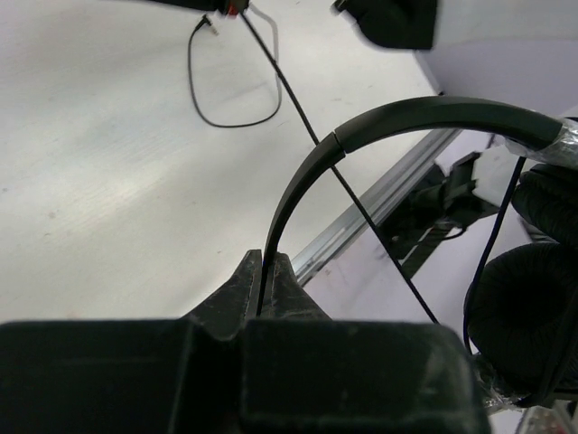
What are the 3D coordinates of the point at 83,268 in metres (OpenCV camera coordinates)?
(-0.201, 0.048, 0.356)

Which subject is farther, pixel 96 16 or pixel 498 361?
pixel 96 16

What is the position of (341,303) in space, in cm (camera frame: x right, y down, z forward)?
(8.4, 11.6, 49.7)

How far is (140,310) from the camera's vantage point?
375 millimetres

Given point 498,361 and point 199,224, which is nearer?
point 498,361

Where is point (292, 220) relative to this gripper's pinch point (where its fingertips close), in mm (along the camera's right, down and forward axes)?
(19, -17, 332)

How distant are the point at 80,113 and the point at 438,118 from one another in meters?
0.390

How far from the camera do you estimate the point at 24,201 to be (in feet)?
1.117

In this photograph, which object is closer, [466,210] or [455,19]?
[455,19]

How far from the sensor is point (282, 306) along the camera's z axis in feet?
0.287

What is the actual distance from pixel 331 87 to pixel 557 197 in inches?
18.64

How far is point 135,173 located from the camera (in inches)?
15.51

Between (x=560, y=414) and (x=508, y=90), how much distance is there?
2.064 feet

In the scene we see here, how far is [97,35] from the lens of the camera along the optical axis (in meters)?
0.397

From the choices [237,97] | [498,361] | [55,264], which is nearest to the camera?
[498,361]

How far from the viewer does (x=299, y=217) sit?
0.487 m

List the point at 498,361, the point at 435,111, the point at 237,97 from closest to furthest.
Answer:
1. the point at 435,111
2. the point at 498,361
3. the point at 237,97

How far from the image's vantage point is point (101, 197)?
37.4cm

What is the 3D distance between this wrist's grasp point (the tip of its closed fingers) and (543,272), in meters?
0.123

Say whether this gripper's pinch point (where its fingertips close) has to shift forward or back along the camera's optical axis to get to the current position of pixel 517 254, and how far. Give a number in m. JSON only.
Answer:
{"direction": "forward", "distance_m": 0.019}

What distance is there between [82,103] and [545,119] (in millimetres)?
415

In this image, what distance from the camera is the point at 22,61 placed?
35.7 centimetres

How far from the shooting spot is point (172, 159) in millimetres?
416

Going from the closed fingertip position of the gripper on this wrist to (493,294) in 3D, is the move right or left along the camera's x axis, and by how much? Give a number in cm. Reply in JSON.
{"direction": "right", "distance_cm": 10.7}

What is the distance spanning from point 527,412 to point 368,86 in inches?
26.54

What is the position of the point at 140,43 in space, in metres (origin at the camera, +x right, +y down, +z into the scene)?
(-0.169, -0.210, 0.418)

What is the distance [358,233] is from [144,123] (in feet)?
1.069
